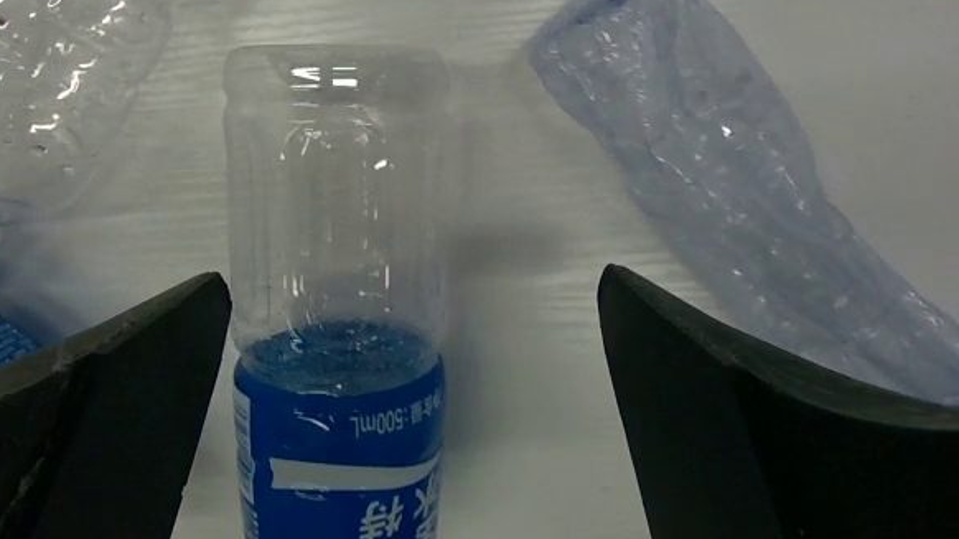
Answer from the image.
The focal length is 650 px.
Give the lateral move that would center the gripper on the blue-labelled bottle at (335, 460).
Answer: It's 2.2 centimetres to the left.
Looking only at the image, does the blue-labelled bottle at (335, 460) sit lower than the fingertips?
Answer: Yes.
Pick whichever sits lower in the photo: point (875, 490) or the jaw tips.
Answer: In the photo, point (875, 490) appears lower than the jaw tips.
